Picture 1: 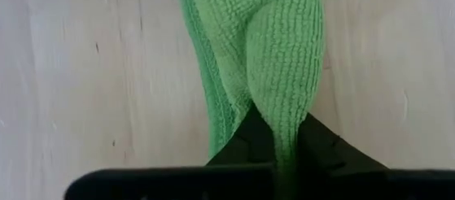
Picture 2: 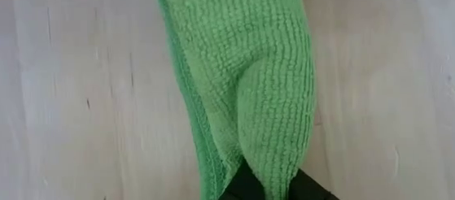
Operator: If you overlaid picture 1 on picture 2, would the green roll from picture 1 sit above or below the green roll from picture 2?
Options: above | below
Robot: above
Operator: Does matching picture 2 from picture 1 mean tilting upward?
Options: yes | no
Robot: yes
